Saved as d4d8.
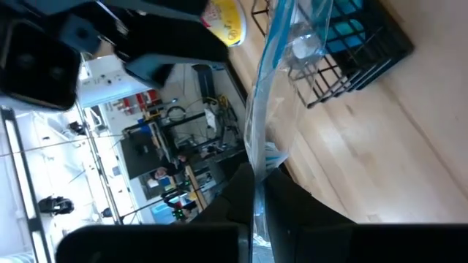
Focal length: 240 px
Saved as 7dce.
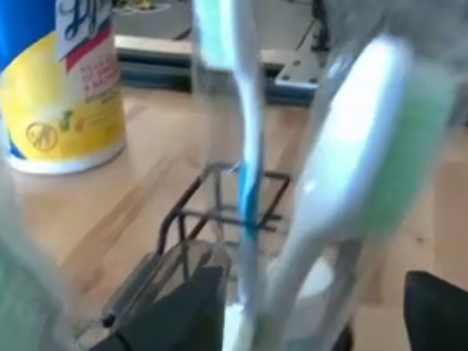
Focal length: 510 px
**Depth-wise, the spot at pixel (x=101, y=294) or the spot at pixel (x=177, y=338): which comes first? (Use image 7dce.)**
The spot at pixel (x=177, y=338).

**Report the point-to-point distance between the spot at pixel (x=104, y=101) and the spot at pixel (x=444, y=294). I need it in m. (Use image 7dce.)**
Around 0.36 m.

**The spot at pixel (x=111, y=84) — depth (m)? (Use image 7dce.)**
Around 0.42 m.

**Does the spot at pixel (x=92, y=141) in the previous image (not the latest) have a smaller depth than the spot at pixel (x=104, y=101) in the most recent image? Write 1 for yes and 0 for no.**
0

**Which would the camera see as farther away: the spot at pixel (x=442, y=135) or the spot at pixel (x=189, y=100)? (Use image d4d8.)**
The spot at pixel (x=189, y=100).

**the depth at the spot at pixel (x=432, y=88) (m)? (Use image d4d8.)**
Around 0.25 m.

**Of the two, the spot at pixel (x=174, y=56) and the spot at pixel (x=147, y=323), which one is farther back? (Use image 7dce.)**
The spot at pixel (x=174, y=56).

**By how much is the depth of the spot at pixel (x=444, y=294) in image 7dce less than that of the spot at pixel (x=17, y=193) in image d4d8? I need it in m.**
2.88 m.

